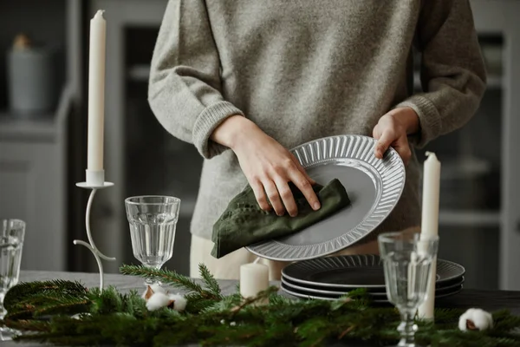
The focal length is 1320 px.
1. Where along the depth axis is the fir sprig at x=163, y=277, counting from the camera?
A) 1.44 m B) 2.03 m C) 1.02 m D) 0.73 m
B
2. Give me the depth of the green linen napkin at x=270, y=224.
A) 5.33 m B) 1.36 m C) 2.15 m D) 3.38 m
C
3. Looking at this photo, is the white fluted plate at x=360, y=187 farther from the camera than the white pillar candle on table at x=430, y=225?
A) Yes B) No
A
